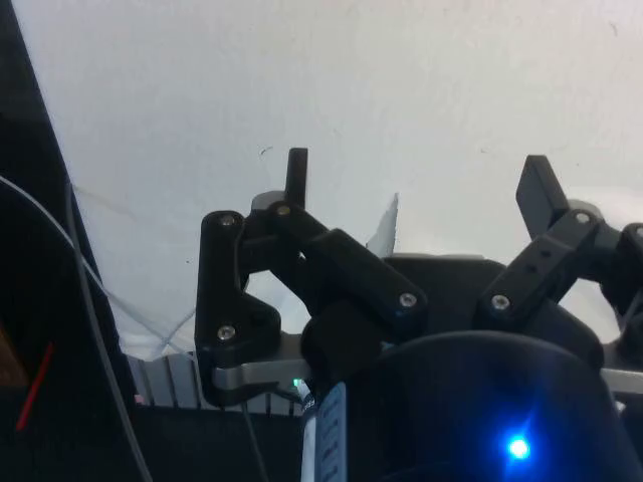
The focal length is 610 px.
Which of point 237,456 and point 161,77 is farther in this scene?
point 237,456

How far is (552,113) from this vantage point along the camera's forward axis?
597 mm

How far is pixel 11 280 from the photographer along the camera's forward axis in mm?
1137

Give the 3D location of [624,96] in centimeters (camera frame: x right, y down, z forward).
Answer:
(28.3, -14.6, 58.0)

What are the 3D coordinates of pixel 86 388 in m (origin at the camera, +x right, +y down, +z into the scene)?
(-0.429, 0.248, 1.118)

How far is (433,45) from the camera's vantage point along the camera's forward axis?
1.814ft

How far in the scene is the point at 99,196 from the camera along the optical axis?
0.708m

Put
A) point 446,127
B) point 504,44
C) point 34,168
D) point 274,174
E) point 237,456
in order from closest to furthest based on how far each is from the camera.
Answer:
point 504,44 < point 446,127 < point 274,174 < point 237,456 < point 34,168

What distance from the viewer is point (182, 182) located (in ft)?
2.251

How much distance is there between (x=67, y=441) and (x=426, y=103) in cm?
89.0

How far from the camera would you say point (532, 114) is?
59.9cm

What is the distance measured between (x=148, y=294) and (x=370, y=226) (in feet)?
1.077

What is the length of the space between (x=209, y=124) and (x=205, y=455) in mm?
721

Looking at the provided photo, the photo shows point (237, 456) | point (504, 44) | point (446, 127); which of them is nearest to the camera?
point (504, 44)

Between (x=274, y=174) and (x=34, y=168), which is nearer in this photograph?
(x=274, y=174)

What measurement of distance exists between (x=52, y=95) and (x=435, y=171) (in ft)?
1.304

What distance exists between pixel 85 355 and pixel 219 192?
1.964 feet

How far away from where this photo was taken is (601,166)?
2.092 ft

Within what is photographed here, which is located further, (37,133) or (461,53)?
(37,133)

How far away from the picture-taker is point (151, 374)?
3.200ft

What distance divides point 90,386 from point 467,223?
0.772 m

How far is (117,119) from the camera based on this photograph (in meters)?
0.631

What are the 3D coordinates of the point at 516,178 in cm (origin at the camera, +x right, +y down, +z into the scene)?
(20.6, -7.8, 65.4)
